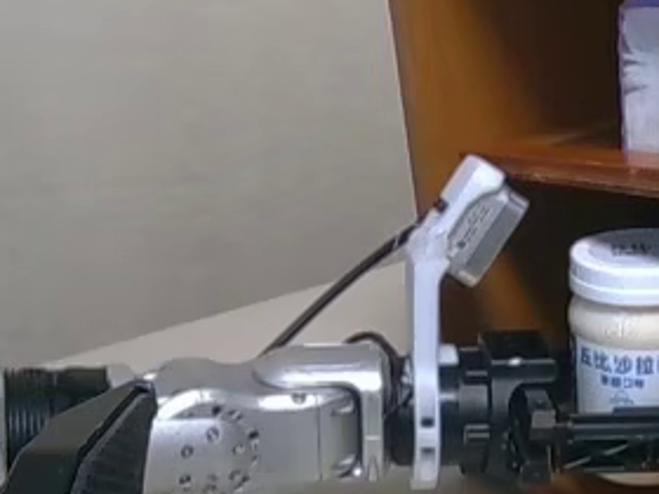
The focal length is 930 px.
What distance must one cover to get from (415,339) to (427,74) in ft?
0.41

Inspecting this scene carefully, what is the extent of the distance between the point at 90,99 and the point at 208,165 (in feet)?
0.44

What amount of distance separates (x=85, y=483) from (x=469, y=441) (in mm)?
295

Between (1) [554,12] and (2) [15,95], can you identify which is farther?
(2) [15,95]

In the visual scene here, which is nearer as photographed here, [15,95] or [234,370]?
[234,370]

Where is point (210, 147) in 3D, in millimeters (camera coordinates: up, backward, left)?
(102, -989, 123)

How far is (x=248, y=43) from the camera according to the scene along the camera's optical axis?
98.3cm

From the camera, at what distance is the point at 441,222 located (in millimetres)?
354

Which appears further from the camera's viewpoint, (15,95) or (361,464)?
(15,95)

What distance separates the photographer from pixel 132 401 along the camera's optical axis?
0.339 ft

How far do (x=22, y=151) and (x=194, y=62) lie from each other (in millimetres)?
193

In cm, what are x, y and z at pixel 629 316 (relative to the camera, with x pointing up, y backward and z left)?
(-2.7, -35.1, -11.5)

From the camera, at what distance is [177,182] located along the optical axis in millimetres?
984

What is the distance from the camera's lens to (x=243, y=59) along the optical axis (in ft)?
3.23

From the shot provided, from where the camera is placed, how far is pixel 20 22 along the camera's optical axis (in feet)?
3.00

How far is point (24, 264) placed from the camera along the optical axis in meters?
0.95

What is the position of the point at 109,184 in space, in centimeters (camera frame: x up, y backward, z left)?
(6.2, -96.2, 22.3)

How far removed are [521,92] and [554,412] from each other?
0.506 ft

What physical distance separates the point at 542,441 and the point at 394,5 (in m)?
0.20

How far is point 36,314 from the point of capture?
0.96m

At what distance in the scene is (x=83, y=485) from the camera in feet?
0.27
